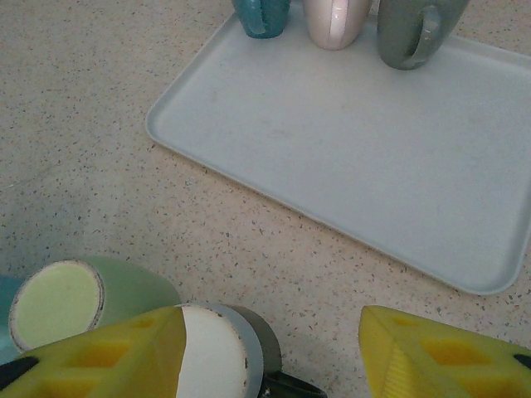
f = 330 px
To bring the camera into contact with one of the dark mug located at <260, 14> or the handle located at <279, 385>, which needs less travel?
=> the handle
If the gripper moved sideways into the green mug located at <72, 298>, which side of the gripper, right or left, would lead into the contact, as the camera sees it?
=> left
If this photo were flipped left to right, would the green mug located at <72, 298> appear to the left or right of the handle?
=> right
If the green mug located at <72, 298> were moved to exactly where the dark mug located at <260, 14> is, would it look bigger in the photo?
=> no
